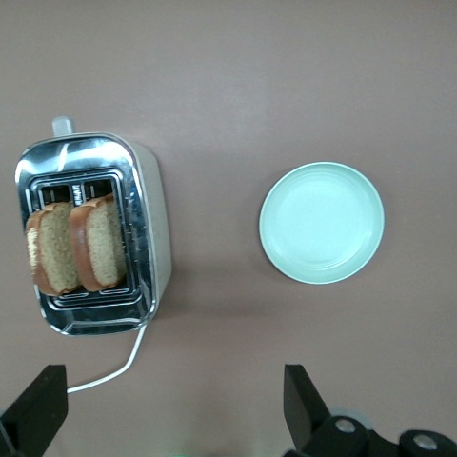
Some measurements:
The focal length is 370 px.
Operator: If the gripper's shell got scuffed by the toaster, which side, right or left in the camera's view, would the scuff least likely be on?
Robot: right
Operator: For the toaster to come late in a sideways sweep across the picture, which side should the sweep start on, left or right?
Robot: right
